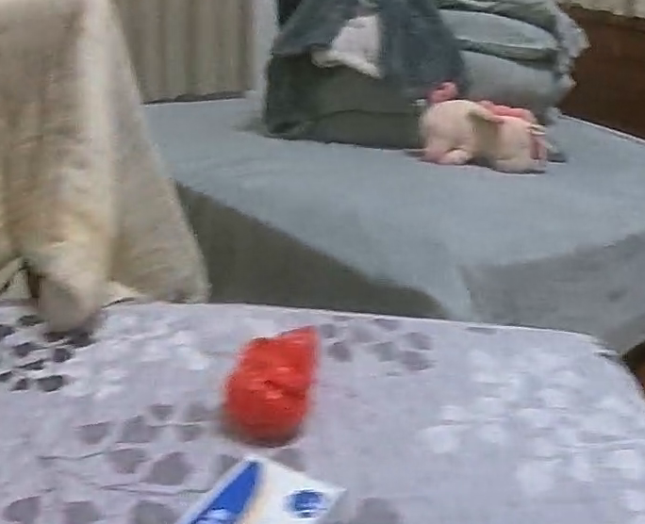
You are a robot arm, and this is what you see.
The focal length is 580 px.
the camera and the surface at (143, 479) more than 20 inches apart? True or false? False.
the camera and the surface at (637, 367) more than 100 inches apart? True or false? False.
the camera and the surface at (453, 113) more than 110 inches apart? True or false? False.
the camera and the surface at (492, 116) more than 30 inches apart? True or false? True.
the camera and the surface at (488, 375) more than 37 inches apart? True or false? False.
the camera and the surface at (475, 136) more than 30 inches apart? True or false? True.
